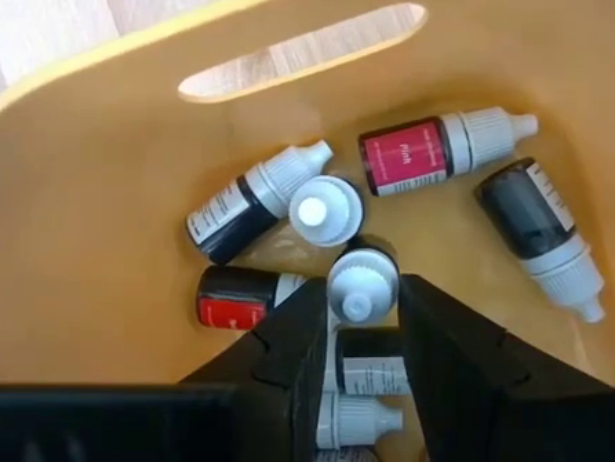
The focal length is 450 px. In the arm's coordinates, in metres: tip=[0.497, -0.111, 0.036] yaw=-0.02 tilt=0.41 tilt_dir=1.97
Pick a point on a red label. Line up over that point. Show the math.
Red label: at (403, 152)
Going straight down, the gripper lands at: (367, 296)
Error right in the picture: about 0.008 m
Error up in the picture: about 0.037 m
Picture right, in the arm's axes = (cos(yaw), sin(yaw)) = (cos(-0.02), sin(-0.02)) = (1.000, -0.020)
Picture up, in the arm's axes = (-sin(yaw), cos(yaw)) = (0.020, 1.000)
Move = error right * picture right + error up * picture up = 0.008 * (1.000, -0.020) + 0.037 * (0.020, 1.000) = (0.009, 0.037) m
Goal = tip + move = (0.497, -0.111) + (0.009, 0.037) = (0.506, -0.074) m
Distance to move = sqrt(0.009^2 + 0.037^2) = 0.038 m
Already lined up (within 0.02 m)? 0.038 >= 0.02, so no
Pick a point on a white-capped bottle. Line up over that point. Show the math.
White-capped bottle: at (242, 213)
Going straight down, the gripper lands at: (367, 296)
Error right in the picture: about -0.037 m
Error up in the picture: about 0.021 m
Picture right, in the arm's axes = (cos(yaw), sin(yaw)) = (cos(-0.02), sin(-0.02)) = (1.000, -0.020)
Picture up, in the arm's axes = (-sin(yaw), cos(yaw)) = (0.020, 1.000)
Move = error right * picture right + error up * picture up = -0.037 * (1.000, -0.020) + 0.021 * (0.020, 1.000) = (-0.037, 0.022) m
Goal = tip + move = (0.497, -0.111) + (-0.037, 0.022) = (0.460, -0.089) m
Distance to move = sqrt((-0.037)^2 + 0.022^2) = 0.043 m
Already lined up (within 0.02 m)? 0.043 >= 0.02, so no
